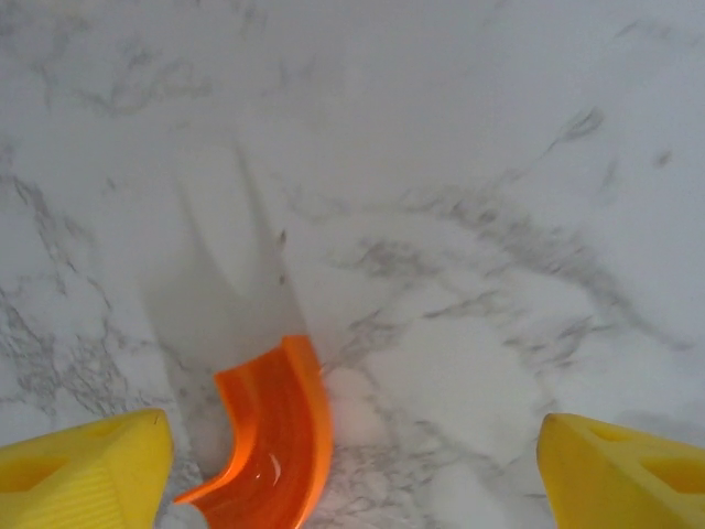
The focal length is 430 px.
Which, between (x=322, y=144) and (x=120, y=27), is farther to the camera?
(x=120, y=27)

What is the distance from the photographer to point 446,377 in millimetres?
149

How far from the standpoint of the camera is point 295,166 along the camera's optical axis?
17.6 cm

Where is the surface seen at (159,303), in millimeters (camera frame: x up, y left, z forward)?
(-15, 82, 184)

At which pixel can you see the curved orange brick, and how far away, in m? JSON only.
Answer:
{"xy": [270, 435], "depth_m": 0.149}

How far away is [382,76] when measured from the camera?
0.560 ft

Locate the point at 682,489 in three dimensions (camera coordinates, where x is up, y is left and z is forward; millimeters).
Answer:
(-36, -54, 70)

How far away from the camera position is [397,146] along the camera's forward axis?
0.542 ft

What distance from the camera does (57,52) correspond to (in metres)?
0.222

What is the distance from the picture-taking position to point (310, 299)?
166 millimetres

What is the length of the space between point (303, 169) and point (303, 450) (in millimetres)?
105

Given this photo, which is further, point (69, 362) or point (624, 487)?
point (69, 362)

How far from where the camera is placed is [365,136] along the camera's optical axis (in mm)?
169

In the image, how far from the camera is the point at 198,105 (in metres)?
0.193

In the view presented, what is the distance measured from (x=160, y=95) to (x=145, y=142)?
0.92 inches

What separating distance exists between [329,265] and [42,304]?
14.3 cm

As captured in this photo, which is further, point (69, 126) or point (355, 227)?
point (69, 126)

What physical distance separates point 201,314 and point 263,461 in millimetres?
64
